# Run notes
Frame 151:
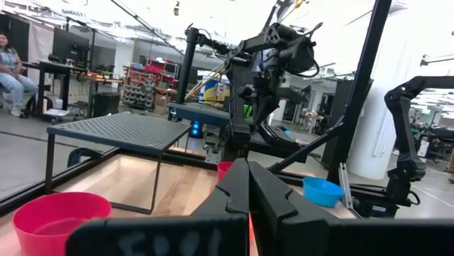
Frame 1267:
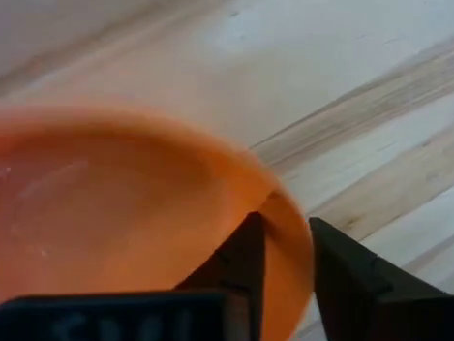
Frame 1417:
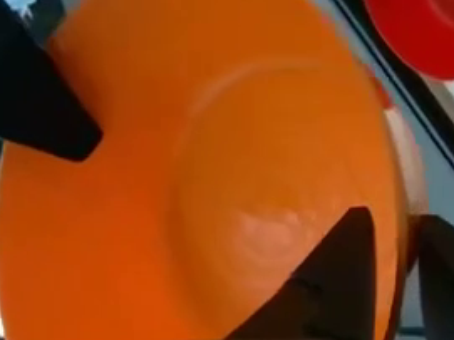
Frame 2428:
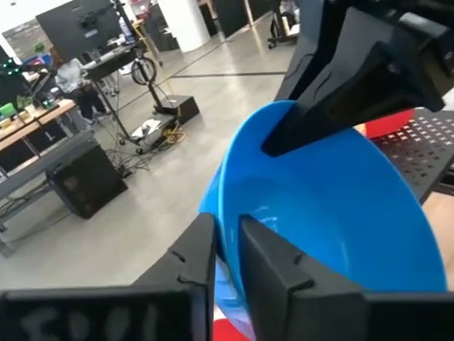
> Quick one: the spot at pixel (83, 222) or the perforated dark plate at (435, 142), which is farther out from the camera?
The spot at pixel (83, 222) is the farther one.
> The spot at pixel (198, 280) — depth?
Looks like 0.06 meters.
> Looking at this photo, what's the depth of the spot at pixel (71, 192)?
2.39 meters or so.
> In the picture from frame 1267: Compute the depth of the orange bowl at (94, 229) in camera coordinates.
0.12 meters, roughly.
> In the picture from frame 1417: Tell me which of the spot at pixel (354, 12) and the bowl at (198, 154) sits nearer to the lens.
The bowl at (198, 154).
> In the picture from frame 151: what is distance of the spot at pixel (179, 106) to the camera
1.15 meters or so.
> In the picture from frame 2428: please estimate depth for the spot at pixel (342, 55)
It's about 0.14 meters away.
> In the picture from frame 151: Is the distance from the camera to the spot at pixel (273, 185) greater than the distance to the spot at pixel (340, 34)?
no
